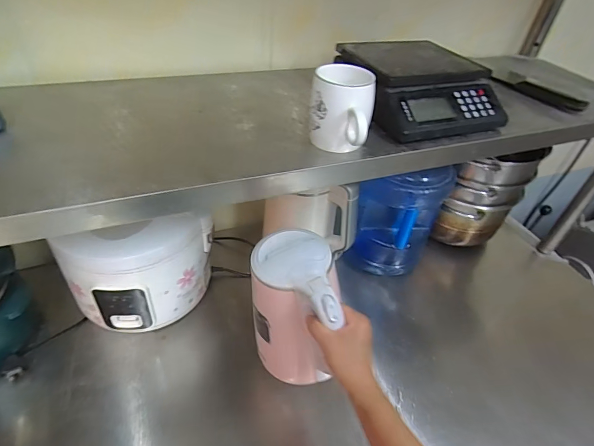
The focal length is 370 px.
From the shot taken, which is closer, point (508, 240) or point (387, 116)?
point (387, 116)

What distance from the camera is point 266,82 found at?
67.9 centimetres

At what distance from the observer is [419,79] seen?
54.5 cm

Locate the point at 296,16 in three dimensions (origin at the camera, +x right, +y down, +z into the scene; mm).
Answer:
(-1, -387, 686)

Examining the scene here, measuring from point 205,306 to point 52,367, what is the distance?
11.34 inches

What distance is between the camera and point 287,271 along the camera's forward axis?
0.504 m

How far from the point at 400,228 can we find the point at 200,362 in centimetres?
50.7

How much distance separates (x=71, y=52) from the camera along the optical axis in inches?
23.89

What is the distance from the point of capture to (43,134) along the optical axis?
0.476 meters

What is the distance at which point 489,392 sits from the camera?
67.2 cm

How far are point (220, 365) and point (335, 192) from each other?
0.432 m

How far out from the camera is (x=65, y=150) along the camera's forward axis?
46.0 centimetres

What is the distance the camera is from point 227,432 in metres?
0.738

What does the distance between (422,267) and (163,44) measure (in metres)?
0.870

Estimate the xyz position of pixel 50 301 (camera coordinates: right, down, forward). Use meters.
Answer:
(-0.497, 0.159, 0.739)

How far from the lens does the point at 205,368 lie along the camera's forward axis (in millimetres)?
755

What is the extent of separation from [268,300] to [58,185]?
0.306m

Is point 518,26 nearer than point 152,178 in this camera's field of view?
No

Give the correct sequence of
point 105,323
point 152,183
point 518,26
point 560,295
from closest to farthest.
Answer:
point 152,183, point 105,323, point 518,26, point 560,295

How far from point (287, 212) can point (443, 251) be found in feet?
1.646

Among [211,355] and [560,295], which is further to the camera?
[560,295]

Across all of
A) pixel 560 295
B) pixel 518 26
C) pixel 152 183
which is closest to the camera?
pixel 152 183

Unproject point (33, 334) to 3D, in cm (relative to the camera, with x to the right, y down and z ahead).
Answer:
(-48.6, 20.6, 67.6)
